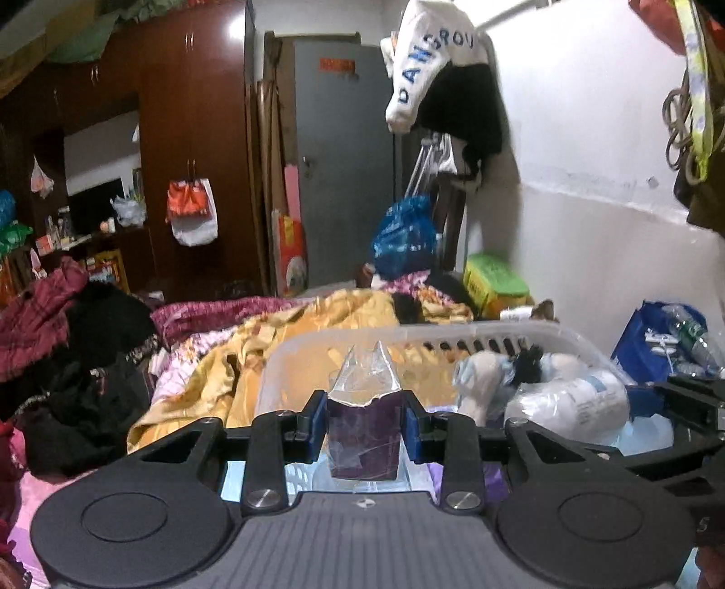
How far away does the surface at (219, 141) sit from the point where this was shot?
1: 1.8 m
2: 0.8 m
1: 1.8 m
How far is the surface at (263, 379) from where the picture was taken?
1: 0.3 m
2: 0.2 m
2: 0.2 m
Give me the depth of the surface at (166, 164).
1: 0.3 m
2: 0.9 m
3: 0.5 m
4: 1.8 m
4: 1.8 m
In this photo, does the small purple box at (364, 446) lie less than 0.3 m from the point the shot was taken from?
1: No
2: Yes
2: Yes
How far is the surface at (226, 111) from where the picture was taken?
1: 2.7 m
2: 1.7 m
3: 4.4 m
2: 1.7 m
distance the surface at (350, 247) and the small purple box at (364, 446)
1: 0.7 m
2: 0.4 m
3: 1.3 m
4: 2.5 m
4: 2.5 m
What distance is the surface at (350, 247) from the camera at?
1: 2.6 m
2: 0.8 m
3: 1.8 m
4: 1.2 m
1: 2.6 m
